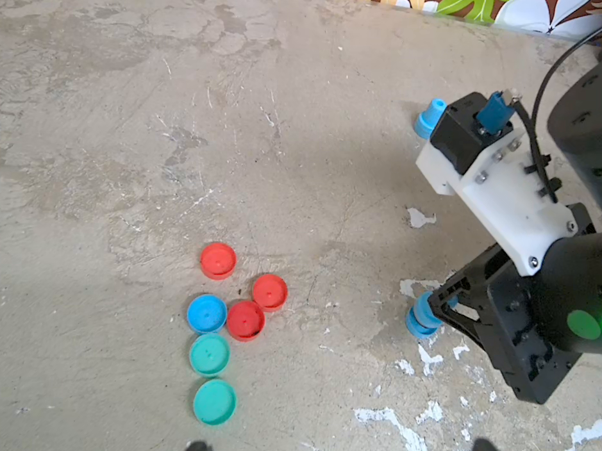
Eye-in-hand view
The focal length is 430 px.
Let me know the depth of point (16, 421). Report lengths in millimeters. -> ~262 mm
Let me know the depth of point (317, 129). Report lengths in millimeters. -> ~431 mm
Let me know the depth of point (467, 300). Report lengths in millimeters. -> ~285 mm
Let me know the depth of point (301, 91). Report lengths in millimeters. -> ~455 mm
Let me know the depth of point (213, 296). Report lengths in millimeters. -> ~314 mm
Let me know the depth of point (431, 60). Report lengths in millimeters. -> ~542 mm
